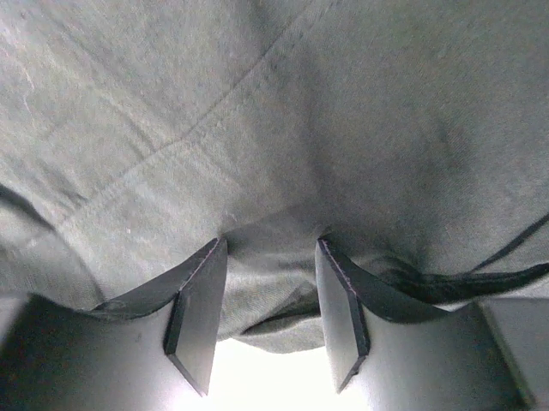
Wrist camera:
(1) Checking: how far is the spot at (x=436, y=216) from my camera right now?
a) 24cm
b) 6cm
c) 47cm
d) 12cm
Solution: d)
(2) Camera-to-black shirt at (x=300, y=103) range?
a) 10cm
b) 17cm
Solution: a)
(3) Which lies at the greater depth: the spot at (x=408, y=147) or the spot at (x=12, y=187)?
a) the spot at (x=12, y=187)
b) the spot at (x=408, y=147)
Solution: a)
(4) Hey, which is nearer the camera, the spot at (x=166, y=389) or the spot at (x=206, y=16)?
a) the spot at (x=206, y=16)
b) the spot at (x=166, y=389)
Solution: b)
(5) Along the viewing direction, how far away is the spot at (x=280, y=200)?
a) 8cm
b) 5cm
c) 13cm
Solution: c)
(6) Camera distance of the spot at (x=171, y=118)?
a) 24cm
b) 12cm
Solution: b)
